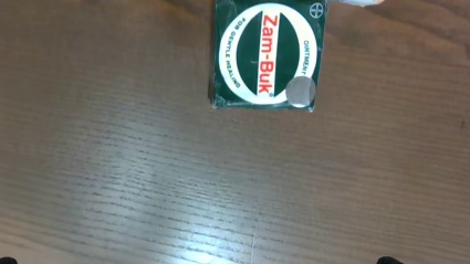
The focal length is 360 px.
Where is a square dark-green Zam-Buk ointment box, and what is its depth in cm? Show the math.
Pixel: (269, 41)
Opposite edges: (216, 49), (321, 52)
Size in pixels = sqrt((321 - 216)^2 + (52 - 49)^2) = 105 px
Real size: about 5.9 cm
Distance from the camera = focal length * real size / size in pixels = 360 * 5.9 / 105 = 20.2 cm
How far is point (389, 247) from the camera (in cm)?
25.9
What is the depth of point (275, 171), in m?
0.246
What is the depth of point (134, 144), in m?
0.244
